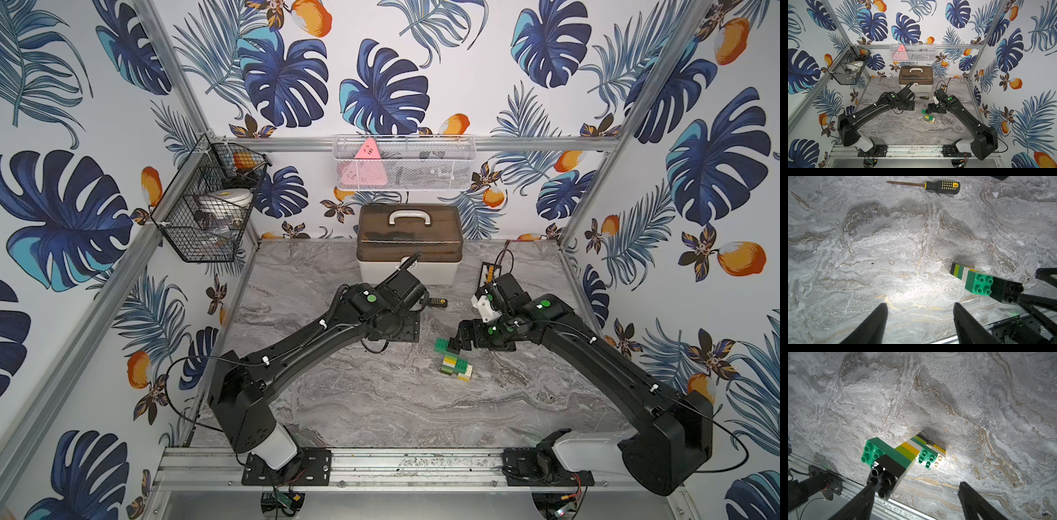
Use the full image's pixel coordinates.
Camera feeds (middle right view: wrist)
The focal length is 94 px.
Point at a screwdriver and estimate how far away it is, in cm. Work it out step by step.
Position in the image: (942, 187)
Opposite edges: (886, 181), (960, 188)
Span in the image = sqrt((960 - 886)^2 + (188 - 181)^2) = 74 px
True span ≈ 18.9 cm
Distance from the camera = focal length * true span / span in the image = 94 * 18.9 / 74 = 24.0 cm
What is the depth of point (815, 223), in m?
0.221
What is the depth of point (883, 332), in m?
0.088
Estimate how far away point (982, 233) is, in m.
0.292
